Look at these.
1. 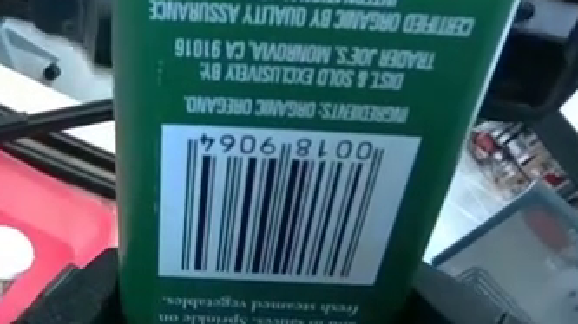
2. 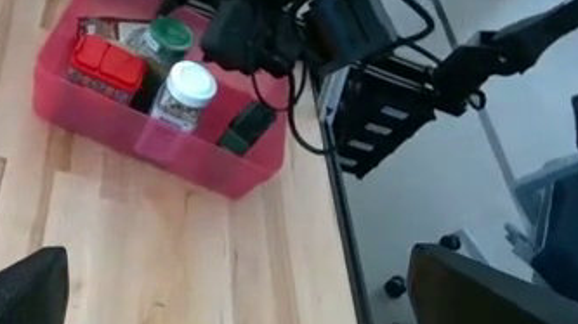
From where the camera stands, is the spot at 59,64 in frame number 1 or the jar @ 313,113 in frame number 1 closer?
The jar @ 313,113 in frame number 1
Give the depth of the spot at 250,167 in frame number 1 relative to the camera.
Approximately 71 mm
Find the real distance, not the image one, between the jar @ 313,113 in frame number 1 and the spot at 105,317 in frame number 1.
Approximately 40 mm
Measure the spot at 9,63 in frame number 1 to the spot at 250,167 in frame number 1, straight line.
Approximately 2122 mm
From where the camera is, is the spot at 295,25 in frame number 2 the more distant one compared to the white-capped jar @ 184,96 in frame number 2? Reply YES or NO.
YES
